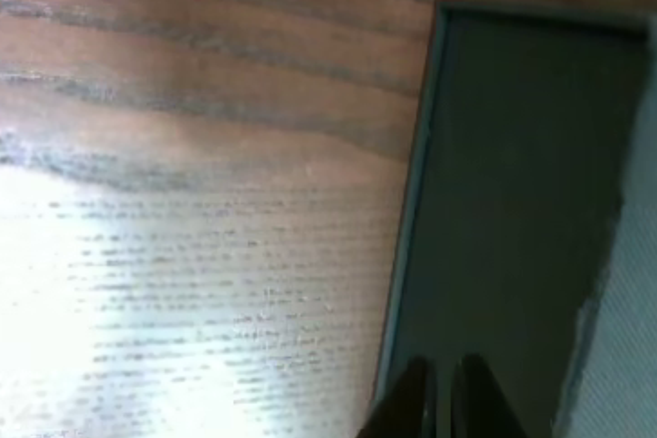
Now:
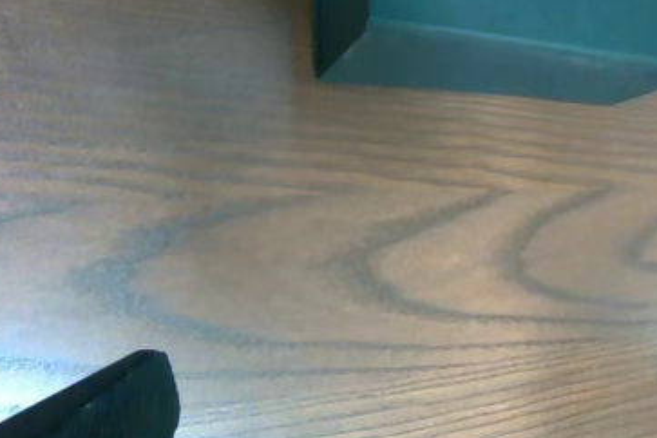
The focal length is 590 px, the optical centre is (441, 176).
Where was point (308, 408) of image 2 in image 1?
out of view
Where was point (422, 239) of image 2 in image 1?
out of view
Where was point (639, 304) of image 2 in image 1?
out of view
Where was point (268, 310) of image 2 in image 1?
out of view
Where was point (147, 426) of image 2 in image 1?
on the gripper
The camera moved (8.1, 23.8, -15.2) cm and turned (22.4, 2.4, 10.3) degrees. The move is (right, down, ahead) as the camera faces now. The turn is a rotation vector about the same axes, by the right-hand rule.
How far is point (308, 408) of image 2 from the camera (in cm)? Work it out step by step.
In image 1: out of view, so can't triangulate
Depth by eye ≈ 28.6 cm
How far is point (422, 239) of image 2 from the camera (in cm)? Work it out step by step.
In image 1: out of view, so can't triangulate
Depth by eye ≈ 32.3 cm
